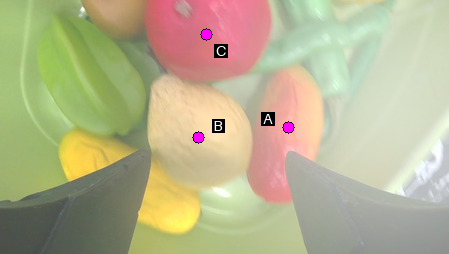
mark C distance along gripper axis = 3.1 centimetres
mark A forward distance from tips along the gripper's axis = 2.4 centimetres
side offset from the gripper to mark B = 1.1 centimetres left
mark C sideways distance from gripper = 0.5 centimetres left
